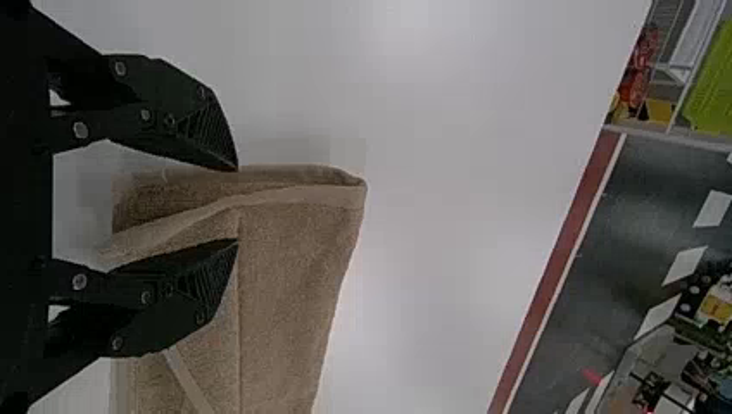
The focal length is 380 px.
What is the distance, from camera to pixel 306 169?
0.781 ft

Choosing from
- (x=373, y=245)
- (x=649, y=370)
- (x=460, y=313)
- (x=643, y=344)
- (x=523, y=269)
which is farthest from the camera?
(x=649, y=370)

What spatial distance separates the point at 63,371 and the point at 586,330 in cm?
454.4

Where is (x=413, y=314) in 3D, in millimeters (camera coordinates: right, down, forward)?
(50, 117, 399)

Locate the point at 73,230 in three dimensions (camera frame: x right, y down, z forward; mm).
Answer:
(-150, 13, 190)

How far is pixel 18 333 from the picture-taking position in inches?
3.83

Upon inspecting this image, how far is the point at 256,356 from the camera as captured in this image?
0.268 m

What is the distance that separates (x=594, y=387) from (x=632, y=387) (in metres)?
2.136

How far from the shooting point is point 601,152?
8.249 ft

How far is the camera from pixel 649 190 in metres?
3.411

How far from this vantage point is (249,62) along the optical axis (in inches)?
8.30

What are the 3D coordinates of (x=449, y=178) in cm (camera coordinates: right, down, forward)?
(7.9, -2.5, 35.2)

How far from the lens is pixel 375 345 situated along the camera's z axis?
1.248 feet

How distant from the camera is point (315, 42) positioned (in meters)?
0.229

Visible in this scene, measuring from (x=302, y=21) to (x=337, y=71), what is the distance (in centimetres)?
3.8

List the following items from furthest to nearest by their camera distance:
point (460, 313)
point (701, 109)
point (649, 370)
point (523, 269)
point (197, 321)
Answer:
point (649, 370) > point (701, 109) > point (523, 269) > point (460, 313) > point (197, 321)

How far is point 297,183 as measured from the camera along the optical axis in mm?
231

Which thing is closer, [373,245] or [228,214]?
[228,214]

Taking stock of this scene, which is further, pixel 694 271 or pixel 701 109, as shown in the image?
pixel 694 271

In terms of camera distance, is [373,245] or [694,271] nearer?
[373,245]

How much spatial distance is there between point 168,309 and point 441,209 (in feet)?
0.884

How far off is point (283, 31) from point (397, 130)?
0.374 ft

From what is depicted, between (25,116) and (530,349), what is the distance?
3497mm
